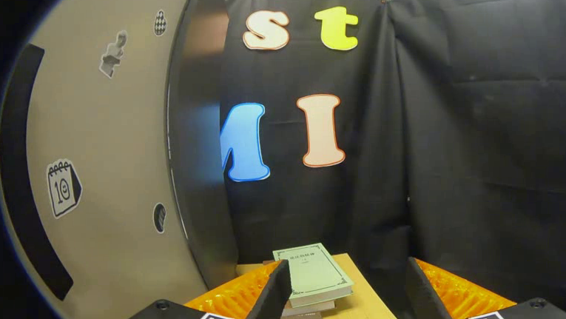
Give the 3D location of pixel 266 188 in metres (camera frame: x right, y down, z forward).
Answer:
(-0.019, 0.037, 0.267)

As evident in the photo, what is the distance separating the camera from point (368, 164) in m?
0.265

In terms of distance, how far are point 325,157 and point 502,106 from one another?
20.9 cm

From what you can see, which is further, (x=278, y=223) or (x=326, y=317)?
(x=278, y=223)

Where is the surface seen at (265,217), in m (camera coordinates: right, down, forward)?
(-0.022, 0.075, 0.269)

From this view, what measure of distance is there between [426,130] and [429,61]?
96mm

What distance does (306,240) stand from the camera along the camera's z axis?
275 mm

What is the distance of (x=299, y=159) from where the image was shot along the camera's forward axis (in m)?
0.266

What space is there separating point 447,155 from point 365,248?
17.3 centimetres

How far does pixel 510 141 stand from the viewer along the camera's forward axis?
6.14 inches

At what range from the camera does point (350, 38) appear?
25.7cm

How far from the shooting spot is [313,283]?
172 millimetres

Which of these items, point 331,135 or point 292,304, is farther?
point 331,135

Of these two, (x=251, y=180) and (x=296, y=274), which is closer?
(x=296, y=274)

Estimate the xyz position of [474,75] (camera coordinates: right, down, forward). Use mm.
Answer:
(190, -106, 171)

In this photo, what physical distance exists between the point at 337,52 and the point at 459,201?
252 millimetres

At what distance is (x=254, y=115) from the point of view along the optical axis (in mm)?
260

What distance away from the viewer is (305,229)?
0.899 feet

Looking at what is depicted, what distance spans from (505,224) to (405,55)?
0.892 ft

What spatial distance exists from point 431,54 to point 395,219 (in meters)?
0.241

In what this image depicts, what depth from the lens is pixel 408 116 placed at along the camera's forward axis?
0.813 ft
